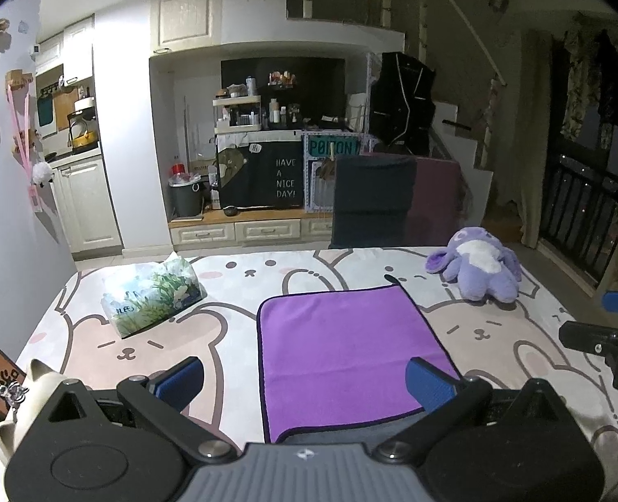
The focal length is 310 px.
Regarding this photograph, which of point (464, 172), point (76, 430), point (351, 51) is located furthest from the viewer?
point (464, 172)

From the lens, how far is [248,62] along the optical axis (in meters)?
2.009

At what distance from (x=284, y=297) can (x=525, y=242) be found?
2954 millimetres

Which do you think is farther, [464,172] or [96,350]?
[464,172]

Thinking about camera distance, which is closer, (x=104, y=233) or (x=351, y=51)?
(x=351, y=51)

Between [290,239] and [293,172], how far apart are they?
50.4cm

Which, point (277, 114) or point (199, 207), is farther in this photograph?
point (199, 207)

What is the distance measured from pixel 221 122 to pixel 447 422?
220.6 centimetres

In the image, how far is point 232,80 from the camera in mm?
2061

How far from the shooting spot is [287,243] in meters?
2.328

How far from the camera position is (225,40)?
1547mm

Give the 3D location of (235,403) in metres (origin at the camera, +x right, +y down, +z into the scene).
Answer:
(-0.098, 0.200, 0.361)

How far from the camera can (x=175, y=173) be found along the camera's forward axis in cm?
212.6

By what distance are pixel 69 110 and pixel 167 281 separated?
2.585 m

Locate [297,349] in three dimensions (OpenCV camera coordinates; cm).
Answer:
(-1.8, 14.9, 44.9)

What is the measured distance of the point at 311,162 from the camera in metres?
2.074

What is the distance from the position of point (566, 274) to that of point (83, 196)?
13.675 feet

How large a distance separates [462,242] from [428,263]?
9.8 centimetres

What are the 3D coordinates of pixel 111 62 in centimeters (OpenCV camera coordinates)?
(-130.2, -133.1, 145.3)

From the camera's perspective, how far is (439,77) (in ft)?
5.997

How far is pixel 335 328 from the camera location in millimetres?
491

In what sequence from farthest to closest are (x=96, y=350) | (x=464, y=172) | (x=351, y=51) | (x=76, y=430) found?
(x=464, y=172)
(x=351, y=51)
(x=96, y=350)
(x=76, y=430)

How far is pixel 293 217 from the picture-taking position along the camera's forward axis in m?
2.236
